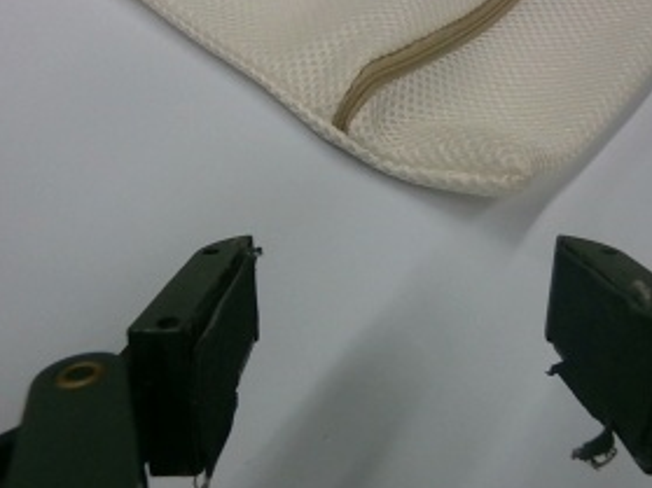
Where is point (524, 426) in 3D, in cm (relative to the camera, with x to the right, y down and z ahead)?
(5.4, 5.0, 13.4)

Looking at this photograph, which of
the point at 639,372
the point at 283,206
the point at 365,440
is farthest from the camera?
the point at 283,206

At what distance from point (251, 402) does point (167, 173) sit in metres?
0.087

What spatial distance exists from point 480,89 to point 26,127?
175mm

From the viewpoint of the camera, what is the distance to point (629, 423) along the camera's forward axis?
0.071m

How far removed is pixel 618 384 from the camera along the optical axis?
7.4 cm

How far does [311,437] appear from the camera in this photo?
0.135m

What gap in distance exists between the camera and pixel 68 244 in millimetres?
166

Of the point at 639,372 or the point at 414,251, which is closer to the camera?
the point at 639,372

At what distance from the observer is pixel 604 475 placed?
0.128 m

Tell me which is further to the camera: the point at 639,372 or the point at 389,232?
the point at 389,232

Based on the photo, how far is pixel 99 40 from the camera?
0.714ft

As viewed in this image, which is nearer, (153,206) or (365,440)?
(365,440)

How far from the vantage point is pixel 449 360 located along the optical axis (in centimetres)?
14.5

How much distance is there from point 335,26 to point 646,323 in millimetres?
194

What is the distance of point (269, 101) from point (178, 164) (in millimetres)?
44

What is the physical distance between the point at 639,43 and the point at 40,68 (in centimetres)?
25.9

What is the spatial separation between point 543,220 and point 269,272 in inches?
3.73

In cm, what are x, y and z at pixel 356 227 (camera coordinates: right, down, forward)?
(1.0, -0.5, 16.8)

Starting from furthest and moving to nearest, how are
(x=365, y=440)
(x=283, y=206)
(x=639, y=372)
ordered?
(x=283, y=206)
(x=365, y=440)
(x=639, y=372)

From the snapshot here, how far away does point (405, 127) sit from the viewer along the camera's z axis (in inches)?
7.52

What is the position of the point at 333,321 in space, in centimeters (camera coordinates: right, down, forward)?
(0.2, 2.3, 15.2)

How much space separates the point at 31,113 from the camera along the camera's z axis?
0.643ft
